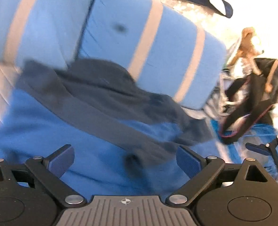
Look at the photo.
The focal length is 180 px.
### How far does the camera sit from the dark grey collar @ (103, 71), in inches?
About 18.5 inches.

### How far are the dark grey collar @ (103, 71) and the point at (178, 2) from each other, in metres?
About 0.412 metres.

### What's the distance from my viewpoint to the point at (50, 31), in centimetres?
About 38.2 centimetres.

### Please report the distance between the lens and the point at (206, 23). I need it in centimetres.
About 66.2 centimetres.

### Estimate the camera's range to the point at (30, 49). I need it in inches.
About 14.9 inches.

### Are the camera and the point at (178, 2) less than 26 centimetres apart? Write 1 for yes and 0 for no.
0

